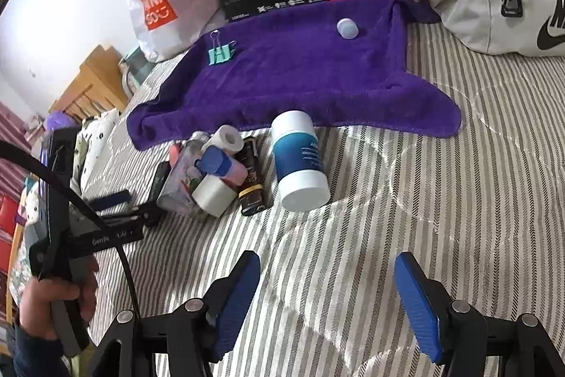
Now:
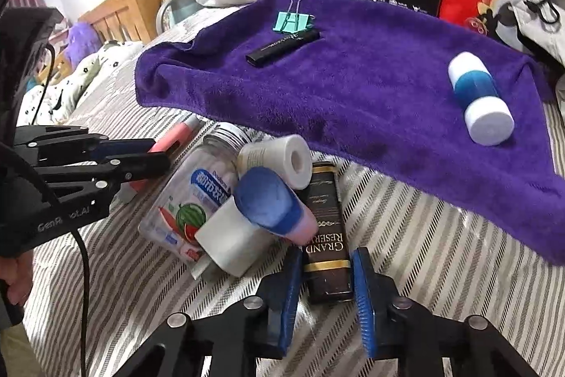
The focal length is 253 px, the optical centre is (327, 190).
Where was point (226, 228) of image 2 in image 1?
[205, 183]
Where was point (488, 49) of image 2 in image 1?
[363, 7]
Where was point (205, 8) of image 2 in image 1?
[158, 64]
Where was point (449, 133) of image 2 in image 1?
[332, 83]
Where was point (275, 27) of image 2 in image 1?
[210, 62]
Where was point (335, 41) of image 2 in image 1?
[253, 54]
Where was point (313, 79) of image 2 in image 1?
[242, 88]
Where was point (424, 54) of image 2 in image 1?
[316, 34]
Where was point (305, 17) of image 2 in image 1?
[226, 47]
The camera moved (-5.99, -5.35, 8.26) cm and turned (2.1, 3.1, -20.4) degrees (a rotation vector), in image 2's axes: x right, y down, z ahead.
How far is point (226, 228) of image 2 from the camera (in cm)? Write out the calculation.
Match in image 1: (205, 183)
Lens distortion: too large to triangulate
Estimated depth ≈ 10.8 cm
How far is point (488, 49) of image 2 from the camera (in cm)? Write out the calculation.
Match in image 1: (363, 7)
Lens distortion: too large to triangulate
Estimated depth ≈ 20.3 cm
